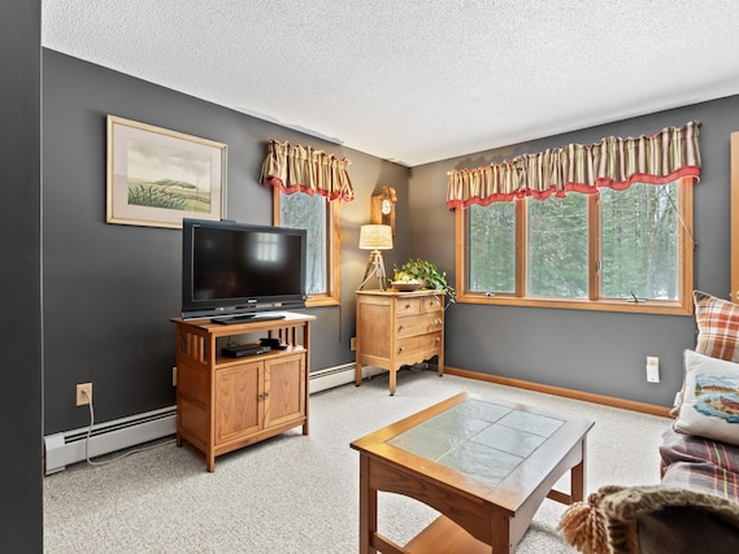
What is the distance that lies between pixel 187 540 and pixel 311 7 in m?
2.43

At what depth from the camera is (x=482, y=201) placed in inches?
152

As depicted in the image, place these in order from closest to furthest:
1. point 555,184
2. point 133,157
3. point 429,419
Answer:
point 429,419 < point 133,157 < point 555,184

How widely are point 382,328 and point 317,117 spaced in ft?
6.28

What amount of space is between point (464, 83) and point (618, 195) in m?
1.68

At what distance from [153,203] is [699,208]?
3836mm

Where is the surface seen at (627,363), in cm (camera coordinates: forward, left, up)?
(309, -209, -70)

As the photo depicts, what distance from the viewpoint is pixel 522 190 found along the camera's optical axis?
358cm

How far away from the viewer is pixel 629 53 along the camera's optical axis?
2187 millimetres

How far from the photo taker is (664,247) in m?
2.97

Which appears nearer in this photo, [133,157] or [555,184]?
[133,157]

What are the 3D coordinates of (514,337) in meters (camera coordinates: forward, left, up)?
(3.72, -1.40, -0.59)

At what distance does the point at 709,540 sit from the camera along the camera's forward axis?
45 centimetres

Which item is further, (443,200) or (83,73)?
(443,200)

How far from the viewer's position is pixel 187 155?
278 cm

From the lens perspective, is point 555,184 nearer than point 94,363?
No

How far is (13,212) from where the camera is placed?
667 millimetres

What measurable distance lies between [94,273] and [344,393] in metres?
2.14

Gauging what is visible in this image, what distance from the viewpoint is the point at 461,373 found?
4.07 m

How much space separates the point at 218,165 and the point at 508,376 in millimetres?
3157

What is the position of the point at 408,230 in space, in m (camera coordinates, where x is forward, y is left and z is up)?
(4.61, -0.47, 0.55)

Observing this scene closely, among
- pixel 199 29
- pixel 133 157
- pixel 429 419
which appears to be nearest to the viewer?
pixel 429 419

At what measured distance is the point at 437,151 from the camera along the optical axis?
13.3ft
